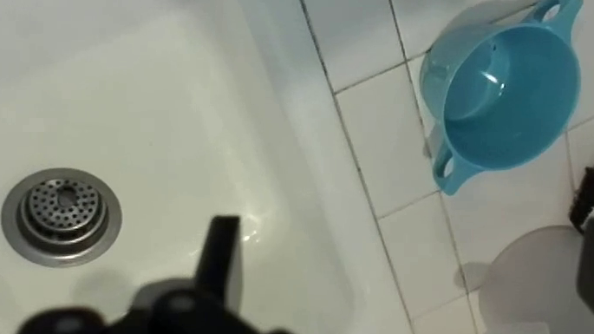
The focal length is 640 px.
[request] If the arm drove the camera straight at either of the metal drain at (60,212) or the handle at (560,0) at the same speed, which would leave less time to stop before impact?
A) the handle
B) the metal drain
[reply] A) the handle
[request] Sweeping your eyes across this photo in one direction, from which side, left or right, should you start so that the metal drain is seen before the light-blue cup?
A) left
B) right
[reply] A) left
[request] Stretching a string straight from the camera to each, which of the handle or the metal drain needs more string?
A) the metal drain
B) the handle
[reply] A) the metal drain
[request] To slip past the light-blue cup without contact, should the gripper travel along the right or left part of the frame?
A) right
B) left
[reply] B) left
[request] If the handle is struck on the side facing away from the metal drain, which way does it get knocked from the camera's view, left or right?
A) left
B) right
[reply] A) left
[request] Treating the picture as a map oriented with north at the top, which is further south: the metal drain or the light-blue cup?
A) the light-blue cup
B) the metal drain
[reply] B) the metal drain
